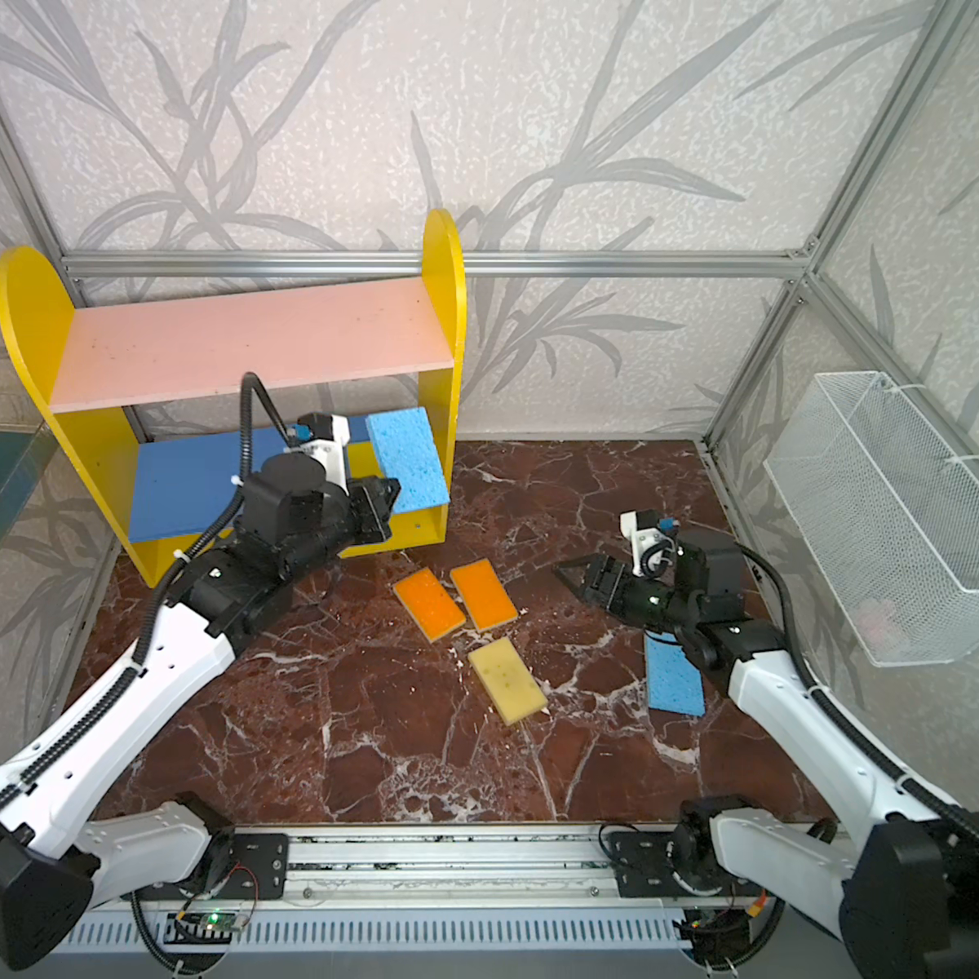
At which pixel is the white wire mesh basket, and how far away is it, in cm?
(896, 580), 79.5 cm
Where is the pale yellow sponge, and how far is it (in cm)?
(500, 673), 90.2 cm
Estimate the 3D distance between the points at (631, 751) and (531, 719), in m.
0.14
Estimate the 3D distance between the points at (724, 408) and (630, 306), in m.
0.33
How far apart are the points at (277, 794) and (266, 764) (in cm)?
4.3
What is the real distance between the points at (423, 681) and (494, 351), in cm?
61.1
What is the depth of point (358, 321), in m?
0.82
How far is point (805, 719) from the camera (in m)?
0.51
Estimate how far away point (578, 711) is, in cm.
88.6
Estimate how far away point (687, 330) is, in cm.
109.6
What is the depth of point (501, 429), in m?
1.28
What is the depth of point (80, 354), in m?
0.77
